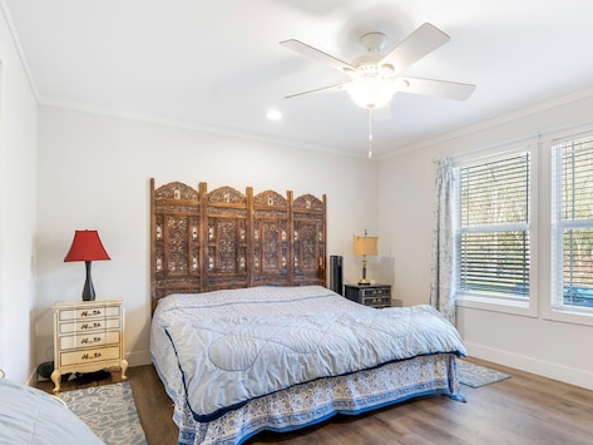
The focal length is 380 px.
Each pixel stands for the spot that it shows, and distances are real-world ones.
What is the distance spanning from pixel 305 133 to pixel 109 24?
2477 millimetres

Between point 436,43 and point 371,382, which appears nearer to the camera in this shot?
point 436,43

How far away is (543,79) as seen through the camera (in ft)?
9.83

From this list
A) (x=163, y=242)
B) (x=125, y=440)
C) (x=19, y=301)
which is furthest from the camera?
(x=163, y=242)

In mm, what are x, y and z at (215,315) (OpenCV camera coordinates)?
(-726, 845, 3430)

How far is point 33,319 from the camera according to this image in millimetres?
3529

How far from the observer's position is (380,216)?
18.2 ft

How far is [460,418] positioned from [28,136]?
402 cm

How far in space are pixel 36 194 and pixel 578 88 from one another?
4.96m

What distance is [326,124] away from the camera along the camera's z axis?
4255 millimetres

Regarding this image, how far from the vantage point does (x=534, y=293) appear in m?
3.44

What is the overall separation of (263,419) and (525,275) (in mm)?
2948

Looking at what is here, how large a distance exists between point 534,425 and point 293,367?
1.71 metres

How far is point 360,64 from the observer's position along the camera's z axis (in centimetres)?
243

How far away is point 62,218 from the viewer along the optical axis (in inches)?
149

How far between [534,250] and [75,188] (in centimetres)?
453

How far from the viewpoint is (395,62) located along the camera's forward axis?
2.27 meters

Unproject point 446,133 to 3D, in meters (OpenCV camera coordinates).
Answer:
(1.81, -1.06, 4.42)

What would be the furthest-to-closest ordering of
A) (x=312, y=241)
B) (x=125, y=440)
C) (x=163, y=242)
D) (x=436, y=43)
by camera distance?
(x=312, y=241)
(x=163, y=242)
(x=125, y=440)
(x=436, y=43)

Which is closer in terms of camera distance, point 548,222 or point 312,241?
point 548,222

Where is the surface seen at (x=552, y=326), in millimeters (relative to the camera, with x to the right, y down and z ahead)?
(2396, 973, 3293)

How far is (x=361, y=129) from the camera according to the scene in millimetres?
4402

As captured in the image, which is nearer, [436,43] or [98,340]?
[436,43]
